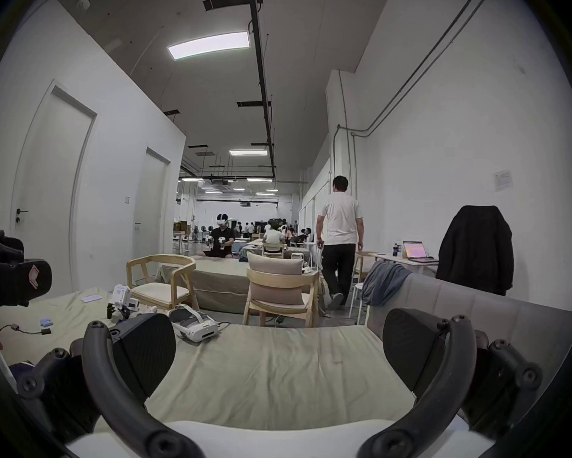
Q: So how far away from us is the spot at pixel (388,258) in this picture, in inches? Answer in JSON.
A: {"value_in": 76.2}
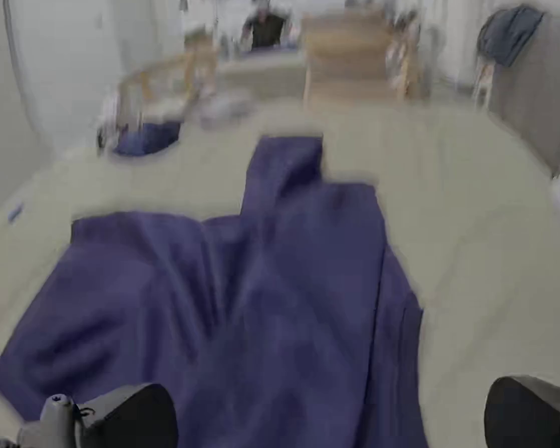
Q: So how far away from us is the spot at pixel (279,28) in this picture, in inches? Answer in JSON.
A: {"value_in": 112.1}
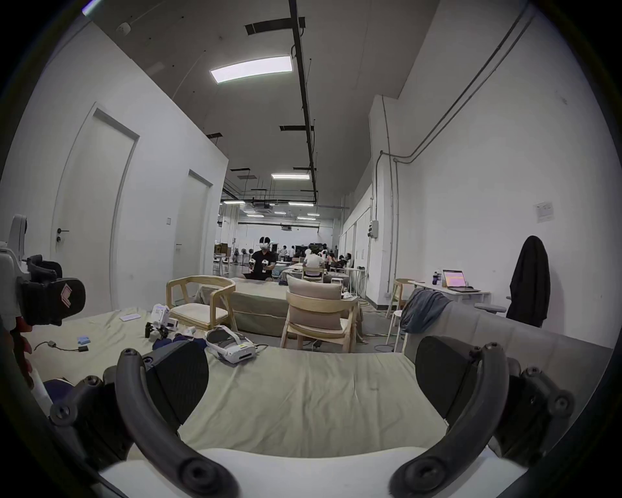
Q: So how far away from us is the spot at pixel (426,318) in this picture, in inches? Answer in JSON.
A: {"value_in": 26.1}
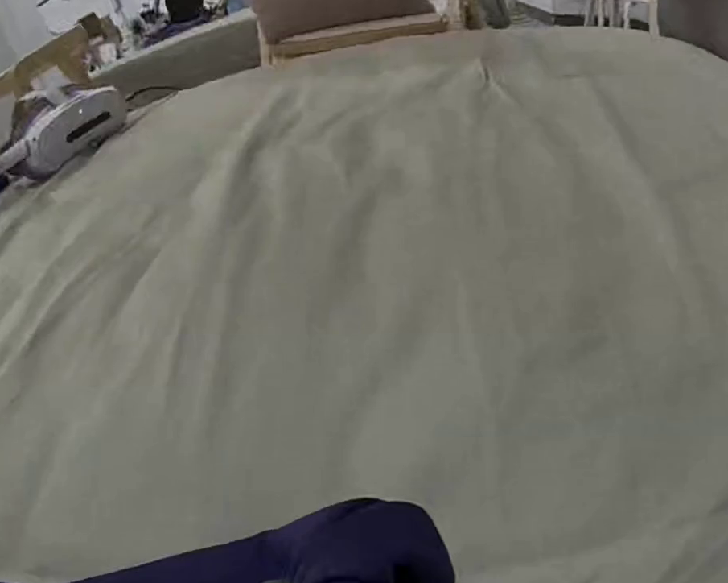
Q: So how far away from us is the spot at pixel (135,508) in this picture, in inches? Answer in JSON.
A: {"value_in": 5.0}
